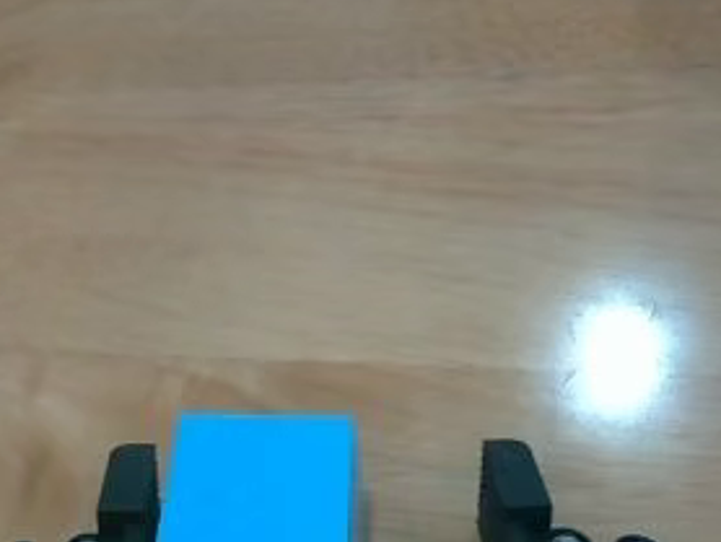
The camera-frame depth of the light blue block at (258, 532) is 155 millimeters.
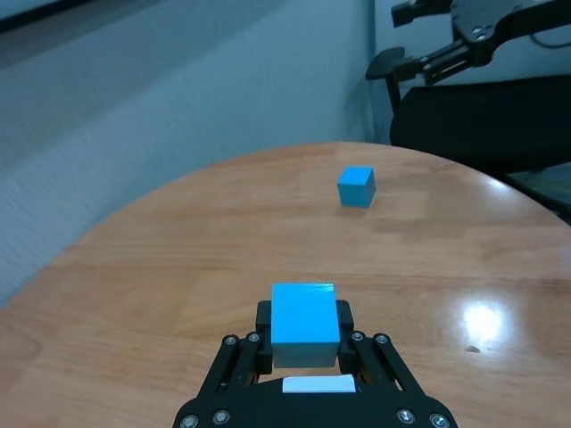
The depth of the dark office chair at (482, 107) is 1046 millimeters.
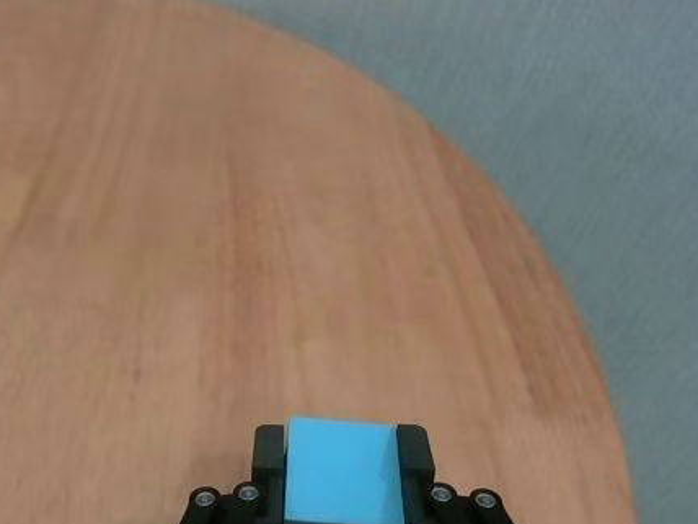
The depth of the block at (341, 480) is 148 millimeters.
